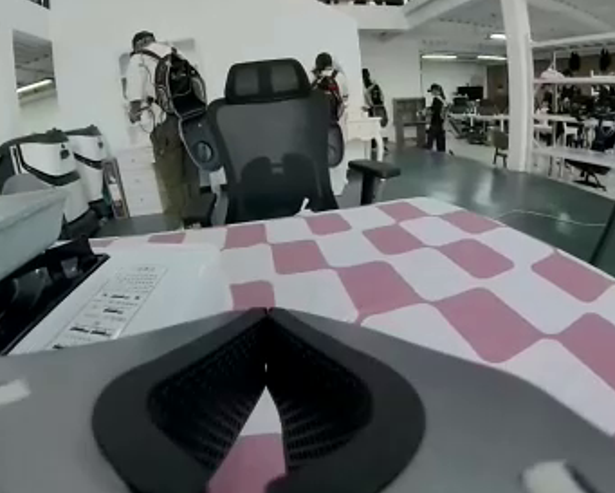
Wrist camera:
Q1. Looking at this photo, is the spot at column 417, row 154 or the spot at column 320, row 250 farther from where the picture was taken?
A1. the spot at column 417, row 154

Q2. camera to the spot at column 64, row 112 distance pls
[centimeters] Round it. Say it as you would aloud.
A2. two hundred thirty-eight centimetres

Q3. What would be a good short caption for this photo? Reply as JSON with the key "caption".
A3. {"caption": "A gripper over a checkered tabletop in a busy workspace, with people wearing backpacks in the background"}

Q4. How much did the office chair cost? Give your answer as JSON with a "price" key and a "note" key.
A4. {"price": null, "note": "The photo doesn't show what the chair cost, so I can't tell."}

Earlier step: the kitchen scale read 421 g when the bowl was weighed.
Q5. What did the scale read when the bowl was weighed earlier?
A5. 421 g

Q6. The stove @ column 114, row 298 closer than 30 centimetres to the lens? Yes or no?
A6. yes

Q7. Please tell me the depth of the spot at column 27, row 161 as seen from the camera. [centimeters] Round it. Say it as you would aloud.
A7. one hundred fifty-five centimetres

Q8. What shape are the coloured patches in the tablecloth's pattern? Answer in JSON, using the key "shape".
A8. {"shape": "roughly square, with rounded or wavy edges"}

